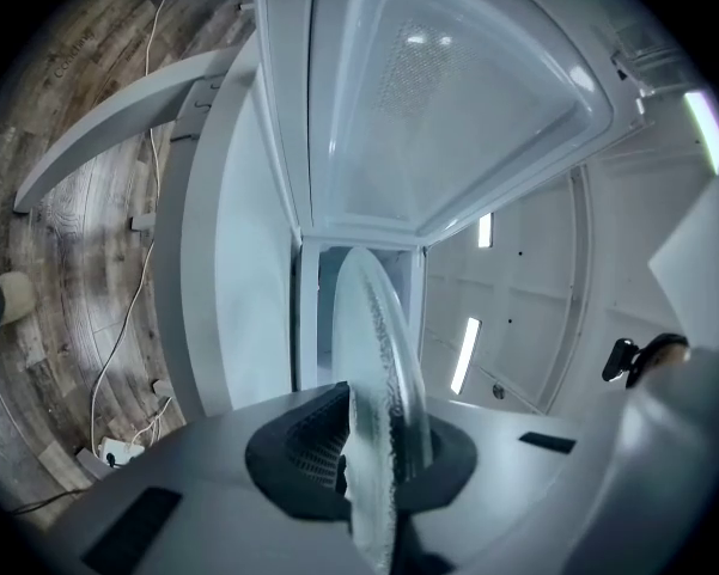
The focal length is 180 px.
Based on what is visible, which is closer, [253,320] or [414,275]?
[253,320]

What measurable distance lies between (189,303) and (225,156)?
0.076 meters

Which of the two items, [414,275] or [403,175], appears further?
[414,275]

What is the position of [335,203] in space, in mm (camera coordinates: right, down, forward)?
(-28, -101, 204)

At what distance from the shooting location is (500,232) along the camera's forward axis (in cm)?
224.8

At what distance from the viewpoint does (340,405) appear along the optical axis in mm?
87

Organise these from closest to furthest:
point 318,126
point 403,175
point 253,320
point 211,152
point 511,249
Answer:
point 211,152
point 318,126
point 253,320
point 403,175
point 511,249

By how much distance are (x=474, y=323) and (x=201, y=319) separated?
260.7 centimetres

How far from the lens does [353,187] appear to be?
17.5 centimetres

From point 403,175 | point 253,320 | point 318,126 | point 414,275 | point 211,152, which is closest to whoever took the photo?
point 211,152

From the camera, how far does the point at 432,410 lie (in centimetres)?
6.6

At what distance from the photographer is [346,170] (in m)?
0.149

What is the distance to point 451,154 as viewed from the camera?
122mm

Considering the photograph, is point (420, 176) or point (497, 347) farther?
point (497, 347)

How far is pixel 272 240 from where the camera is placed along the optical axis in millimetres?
178

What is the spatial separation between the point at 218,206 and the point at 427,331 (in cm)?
423.3

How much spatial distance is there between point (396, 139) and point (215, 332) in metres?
0.173

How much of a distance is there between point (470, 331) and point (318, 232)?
8.260ft

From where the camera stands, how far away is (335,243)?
12.00 inches

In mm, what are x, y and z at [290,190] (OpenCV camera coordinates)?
(-71, -101, 167)

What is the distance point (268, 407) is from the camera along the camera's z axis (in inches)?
2.70

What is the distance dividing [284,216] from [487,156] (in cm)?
23.7

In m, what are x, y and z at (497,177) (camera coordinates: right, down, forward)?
(0.129, -0.104, 0.130)
